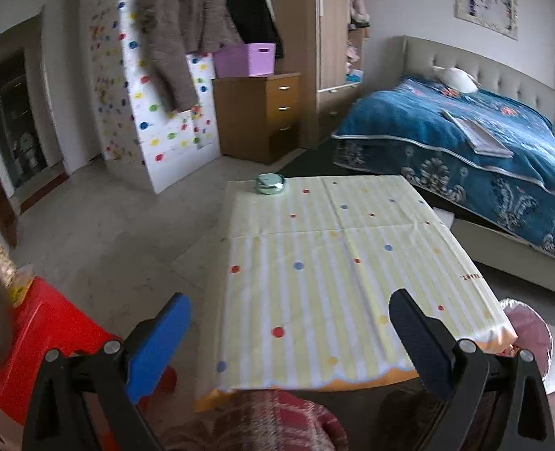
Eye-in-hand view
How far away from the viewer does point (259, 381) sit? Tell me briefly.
The camera is separated from point (259, 381) by 23.4 centimeters.
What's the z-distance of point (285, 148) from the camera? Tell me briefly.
The camera sees point (285, 148) at a depth of 164.4 centimeters.
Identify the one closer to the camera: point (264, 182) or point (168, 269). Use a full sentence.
Checking point (264, 182) against point (168, 269), the one with less depth is point (264, 182).
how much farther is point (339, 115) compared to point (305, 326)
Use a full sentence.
Subtracting the depth of point (305, 326) from that of point (339, 115) gives 159.3 centimeters.
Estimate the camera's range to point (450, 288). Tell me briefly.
The picture puts point (450, 288) at a depth of 30.6 centimeters.
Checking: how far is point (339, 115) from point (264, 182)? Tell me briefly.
Between point (339, 115) and point (264, 182), the distance is 167.7 centimeters.
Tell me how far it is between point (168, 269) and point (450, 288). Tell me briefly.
Between point (168, 269) and point (450, 288), the distance is 95.5 centimeters.
